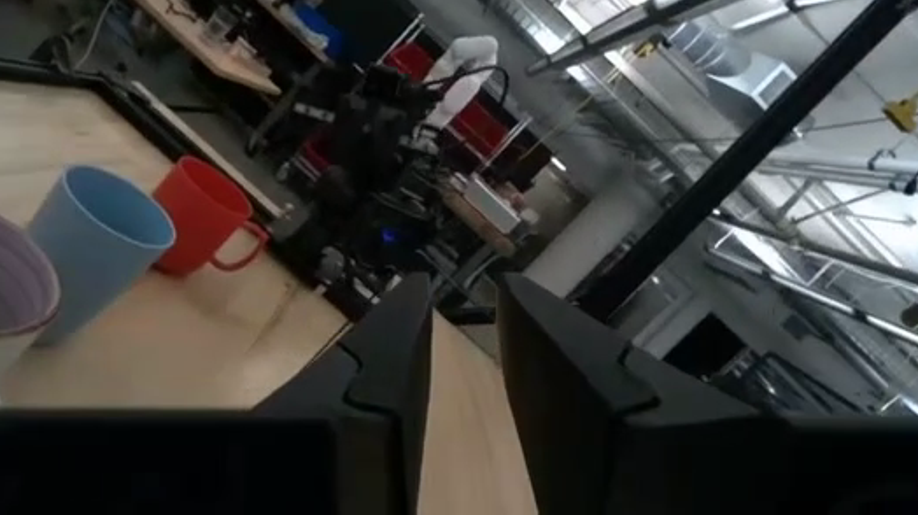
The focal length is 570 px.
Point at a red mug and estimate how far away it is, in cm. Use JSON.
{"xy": [204, 200], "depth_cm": 52.1}
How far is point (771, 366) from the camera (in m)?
4.71
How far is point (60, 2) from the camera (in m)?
3.97
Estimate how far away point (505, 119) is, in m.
4.64
